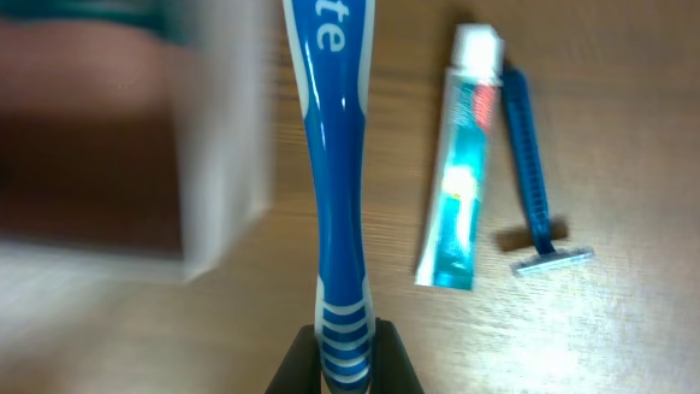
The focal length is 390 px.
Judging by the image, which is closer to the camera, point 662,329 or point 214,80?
point 214,80

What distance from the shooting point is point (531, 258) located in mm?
243

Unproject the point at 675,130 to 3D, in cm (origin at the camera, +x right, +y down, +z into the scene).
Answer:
(17.6, -3.6, 21.8)

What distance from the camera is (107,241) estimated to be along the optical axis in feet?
0.866

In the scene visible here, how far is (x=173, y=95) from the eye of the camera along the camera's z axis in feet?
0.756

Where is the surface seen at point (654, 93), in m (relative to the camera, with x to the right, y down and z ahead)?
(0.162, -0.055, 0.214)

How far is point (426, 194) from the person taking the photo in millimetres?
238

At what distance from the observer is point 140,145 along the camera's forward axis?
24.0cm

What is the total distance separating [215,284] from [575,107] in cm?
24.8

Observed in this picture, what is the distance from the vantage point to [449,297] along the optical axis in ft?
0.839

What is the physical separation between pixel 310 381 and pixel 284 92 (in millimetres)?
187

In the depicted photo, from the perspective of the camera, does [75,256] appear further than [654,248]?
Yes

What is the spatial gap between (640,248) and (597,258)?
0.95 inches

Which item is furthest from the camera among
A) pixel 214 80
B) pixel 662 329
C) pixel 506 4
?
pixel 662 329

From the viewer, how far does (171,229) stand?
0.844 feet

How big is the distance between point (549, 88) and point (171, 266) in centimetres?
26.1

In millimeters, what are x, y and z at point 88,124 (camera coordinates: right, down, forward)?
(-166, -46, 239)

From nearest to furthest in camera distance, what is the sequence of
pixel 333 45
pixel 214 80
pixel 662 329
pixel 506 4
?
1. pixel 333 45
2. pixel 506 4
3. pixel 214 80
4. pixel 662 329

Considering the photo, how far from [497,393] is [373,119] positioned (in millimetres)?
208

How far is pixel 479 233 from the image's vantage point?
0.242 metres

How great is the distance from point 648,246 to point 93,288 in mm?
370

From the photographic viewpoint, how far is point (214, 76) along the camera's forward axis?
0.742 feet

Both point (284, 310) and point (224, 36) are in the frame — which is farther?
point (284, 310)
